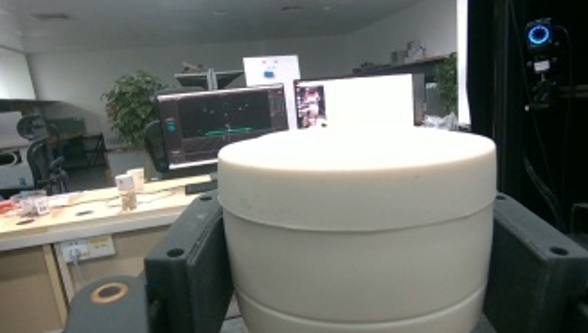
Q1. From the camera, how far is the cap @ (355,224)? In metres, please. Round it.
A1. 0.06

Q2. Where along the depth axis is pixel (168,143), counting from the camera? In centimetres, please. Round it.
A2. 193

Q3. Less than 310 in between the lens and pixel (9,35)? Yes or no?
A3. yes

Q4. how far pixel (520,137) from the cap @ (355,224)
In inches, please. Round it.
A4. 53

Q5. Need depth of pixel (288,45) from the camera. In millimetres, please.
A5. 5035

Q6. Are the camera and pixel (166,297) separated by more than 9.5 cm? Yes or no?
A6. no

